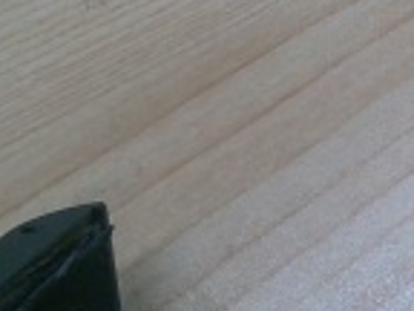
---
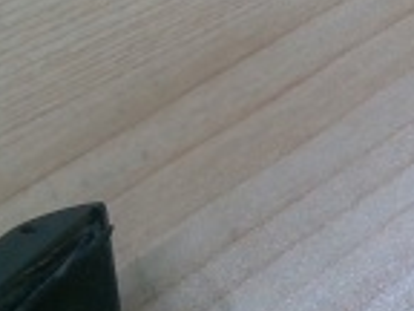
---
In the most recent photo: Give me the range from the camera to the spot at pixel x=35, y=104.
It's roughly 13.0 cm from the lens.

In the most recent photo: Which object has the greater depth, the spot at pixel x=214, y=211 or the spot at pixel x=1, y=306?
The spot at pixel x=214, y=211 is more distant.

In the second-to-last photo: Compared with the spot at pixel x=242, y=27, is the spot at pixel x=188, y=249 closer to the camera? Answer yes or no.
Yes

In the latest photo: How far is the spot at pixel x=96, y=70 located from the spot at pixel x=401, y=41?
Estimated: 6.0 cm.

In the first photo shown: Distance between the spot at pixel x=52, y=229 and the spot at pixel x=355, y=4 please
roughly 7.6 cm

